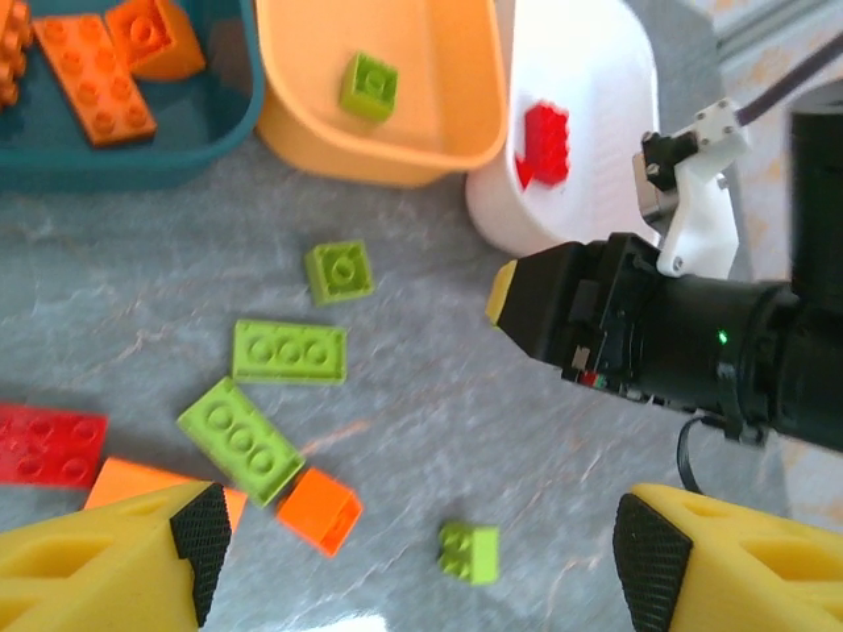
If this photo were mirrored left to right, would the orange lego seen at <103, 95> end up on the right half?
yes

Suppose the planner mirrors the frame horizontally. Which side, left or right, holds the orange lego seen at <103, 95>?
right

Which of the orange lego seen at <103, 95> or the red lego seen at <48, 447> leaves more empty space between itself and the top of the image?
the red lego

Looking from the camera, on which side of the red lego seen at <48, 447> would you fail to find the small green lego seen at <370, 82>, right or left?
left

